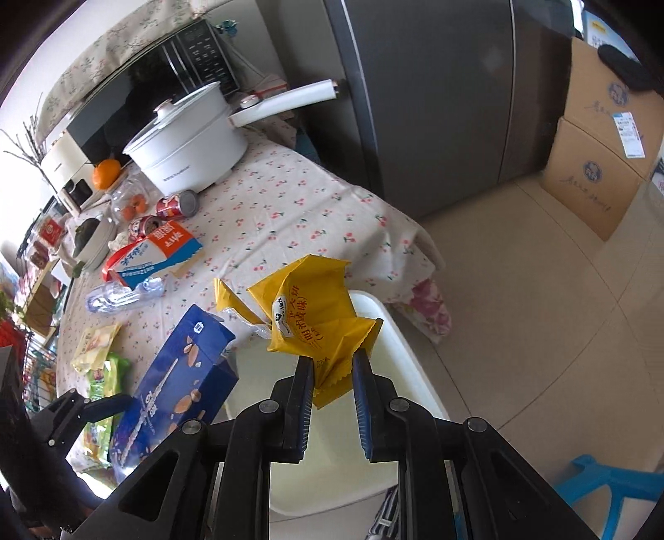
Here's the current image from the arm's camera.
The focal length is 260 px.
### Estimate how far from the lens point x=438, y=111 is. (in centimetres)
It's 37.0 cm away.

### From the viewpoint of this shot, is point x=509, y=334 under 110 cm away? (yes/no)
yes

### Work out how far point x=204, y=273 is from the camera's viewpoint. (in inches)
Point x=204, y=273 sits about 12.3 in away.

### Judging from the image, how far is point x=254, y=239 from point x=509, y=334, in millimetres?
Roughly 534 mm.

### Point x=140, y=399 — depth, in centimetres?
Around 14.9 cm.

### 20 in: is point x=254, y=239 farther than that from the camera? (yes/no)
no

